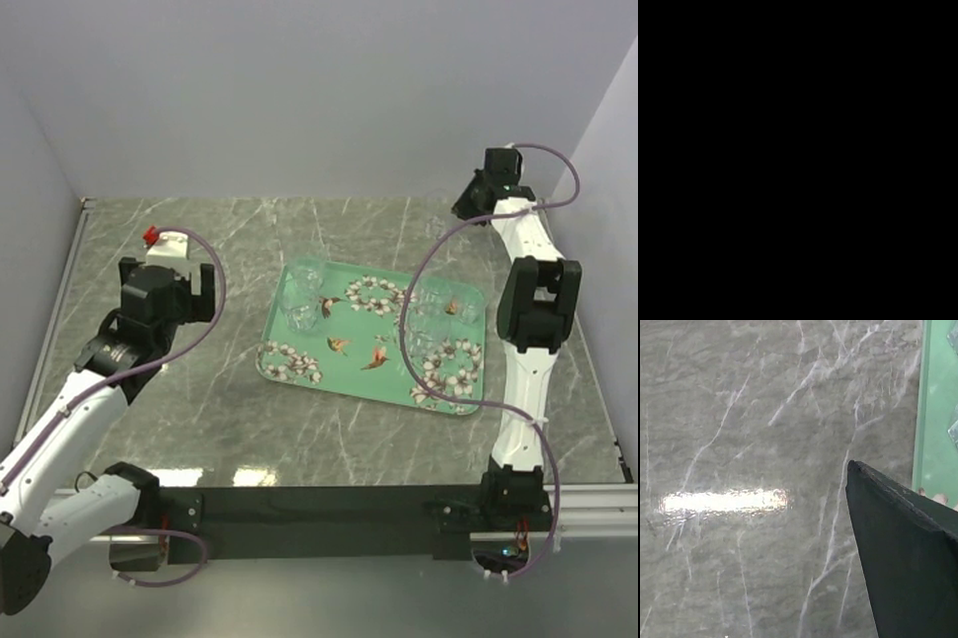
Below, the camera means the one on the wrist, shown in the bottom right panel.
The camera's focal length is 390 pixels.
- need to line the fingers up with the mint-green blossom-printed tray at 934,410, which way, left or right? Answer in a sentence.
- The answer is right.
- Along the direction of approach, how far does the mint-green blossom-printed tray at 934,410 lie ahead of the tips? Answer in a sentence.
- The mint-green blossom-printed tray at 934,410 is 6 inches ahead.
